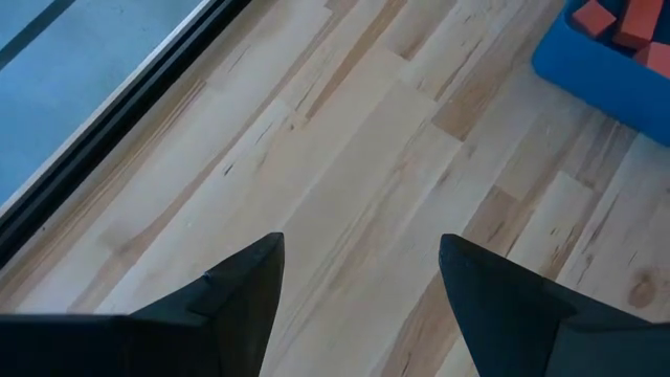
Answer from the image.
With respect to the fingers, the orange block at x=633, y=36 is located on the right.
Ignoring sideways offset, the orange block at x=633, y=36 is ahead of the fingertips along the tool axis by 27 centimeters.
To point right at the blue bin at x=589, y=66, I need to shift 21 centimeters to the right and 6 centimeters up.
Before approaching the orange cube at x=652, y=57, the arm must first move 28 centimeters to the right and 7 centimeters up.
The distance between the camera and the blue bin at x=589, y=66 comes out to 30 centimeters.
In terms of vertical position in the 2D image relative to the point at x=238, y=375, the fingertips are further up.
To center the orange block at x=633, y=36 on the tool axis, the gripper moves 28 centimeters to the right and 9 centimeters up.
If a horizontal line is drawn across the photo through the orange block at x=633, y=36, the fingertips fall below it.
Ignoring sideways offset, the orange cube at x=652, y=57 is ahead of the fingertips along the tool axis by 24 centimeters.
